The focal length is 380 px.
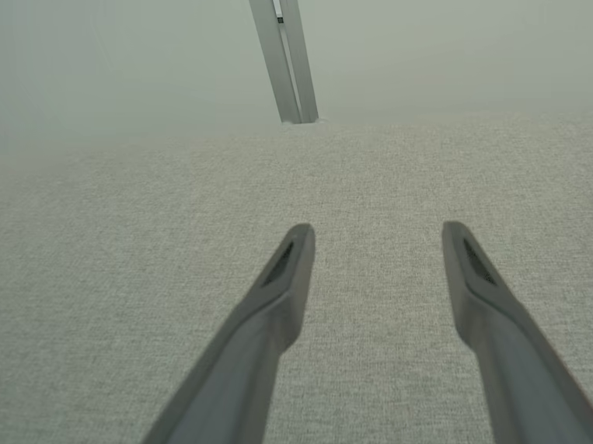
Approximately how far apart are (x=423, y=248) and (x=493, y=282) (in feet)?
0.527

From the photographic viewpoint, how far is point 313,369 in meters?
0.198

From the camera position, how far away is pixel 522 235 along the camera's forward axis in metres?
0.230

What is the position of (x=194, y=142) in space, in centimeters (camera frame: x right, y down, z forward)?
(-11.2, -9.0, 45.0)

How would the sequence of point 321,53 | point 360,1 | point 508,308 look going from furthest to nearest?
point 321,53, point 360,1, point 508,308

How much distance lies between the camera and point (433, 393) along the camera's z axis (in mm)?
174

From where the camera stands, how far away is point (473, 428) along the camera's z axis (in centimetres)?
15.9

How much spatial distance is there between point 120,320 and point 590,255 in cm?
28.7

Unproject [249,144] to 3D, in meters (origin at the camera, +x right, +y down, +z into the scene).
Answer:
(-0.050, -0.083, 0.419)

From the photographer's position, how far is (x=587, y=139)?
0.303m

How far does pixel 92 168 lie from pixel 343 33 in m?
0.443

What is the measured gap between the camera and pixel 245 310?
89 mm

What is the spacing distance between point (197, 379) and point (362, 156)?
0.970ft

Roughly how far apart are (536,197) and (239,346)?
0.840 ft

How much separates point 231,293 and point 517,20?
63.3 centimetres

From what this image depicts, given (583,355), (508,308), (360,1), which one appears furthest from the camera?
(360,1)

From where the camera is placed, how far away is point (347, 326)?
0.690 feet

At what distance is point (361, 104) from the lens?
2.346 feet

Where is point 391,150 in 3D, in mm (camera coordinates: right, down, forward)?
(88, -67, 347)

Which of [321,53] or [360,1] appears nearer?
[360,1]

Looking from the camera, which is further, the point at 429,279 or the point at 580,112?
the point at 580,112

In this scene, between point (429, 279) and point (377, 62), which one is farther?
point (377, 62)

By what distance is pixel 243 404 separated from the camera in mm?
73
